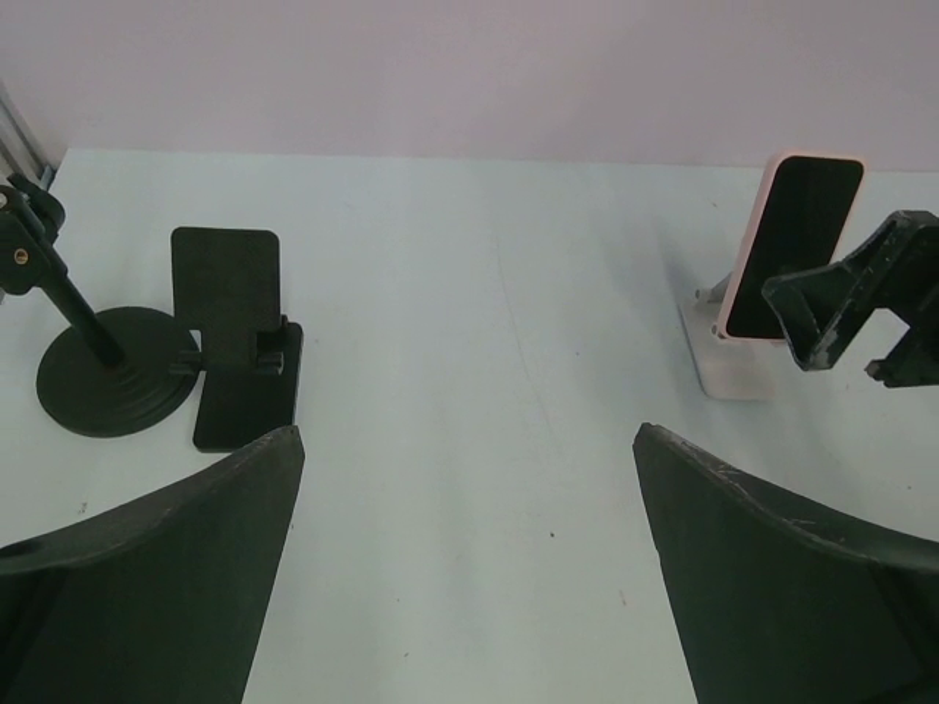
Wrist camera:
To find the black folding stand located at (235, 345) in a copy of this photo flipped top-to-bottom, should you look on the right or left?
Left
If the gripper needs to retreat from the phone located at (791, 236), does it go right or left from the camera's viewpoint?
Left
